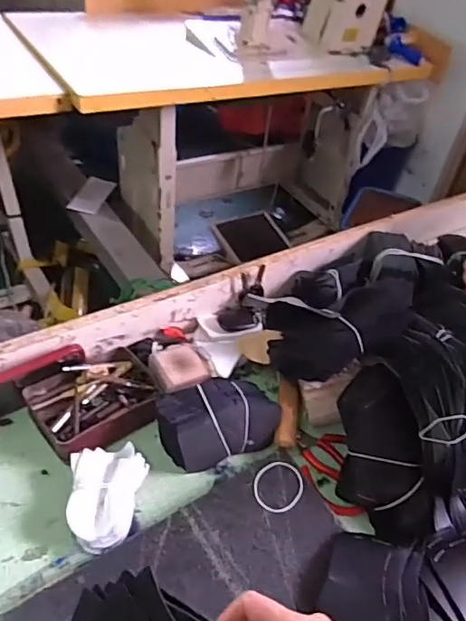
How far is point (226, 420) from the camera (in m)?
0.538
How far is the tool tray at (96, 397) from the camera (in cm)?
57.4
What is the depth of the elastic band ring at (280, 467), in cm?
55.2
